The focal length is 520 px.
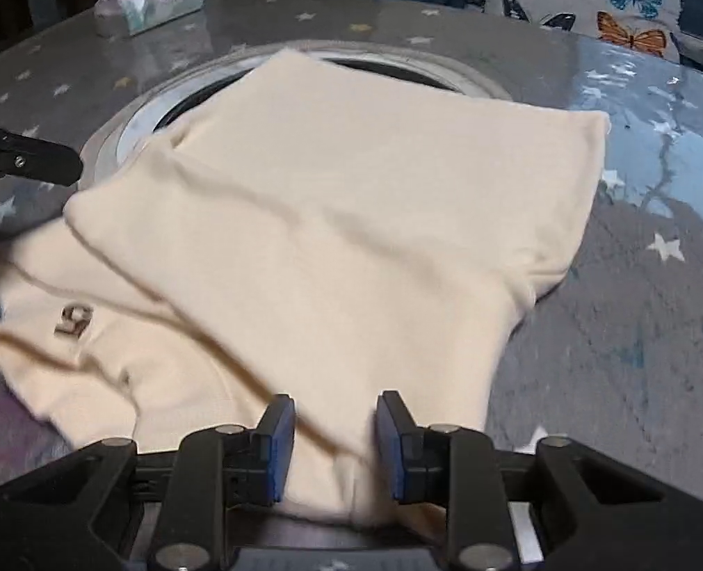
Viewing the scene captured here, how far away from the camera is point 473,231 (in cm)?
26.0

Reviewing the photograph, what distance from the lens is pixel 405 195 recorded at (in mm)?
286

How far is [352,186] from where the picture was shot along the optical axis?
11.61 inches

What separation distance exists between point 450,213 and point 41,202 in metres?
0.268

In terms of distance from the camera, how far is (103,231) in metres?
0.251

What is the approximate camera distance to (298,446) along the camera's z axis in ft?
0.562

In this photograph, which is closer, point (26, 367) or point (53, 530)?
point (53, 530)

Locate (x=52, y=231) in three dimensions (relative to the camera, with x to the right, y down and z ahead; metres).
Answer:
(-0.170, -0.031, 0.259)

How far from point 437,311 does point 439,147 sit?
0.523ft

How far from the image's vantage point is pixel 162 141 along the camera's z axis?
0.301 meters

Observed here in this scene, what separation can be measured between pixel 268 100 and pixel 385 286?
0.761ft

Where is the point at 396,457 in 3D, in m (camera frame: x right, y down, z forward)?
(0.010, 0.037, 0.107)

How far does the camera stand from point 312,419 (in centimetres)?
17.3

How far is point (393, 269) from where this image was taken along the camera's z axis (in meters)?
0.221

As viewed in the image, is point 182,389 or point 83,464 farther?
point 182,389

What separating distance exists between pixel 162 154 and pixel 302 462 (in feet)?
0.682

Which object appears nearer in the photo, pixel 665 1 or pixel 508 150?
pixel 508 150

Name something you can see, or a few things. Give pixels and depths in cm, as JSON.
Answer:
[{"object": "small dark logo", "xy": [74, 320], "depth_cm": 20.6}]
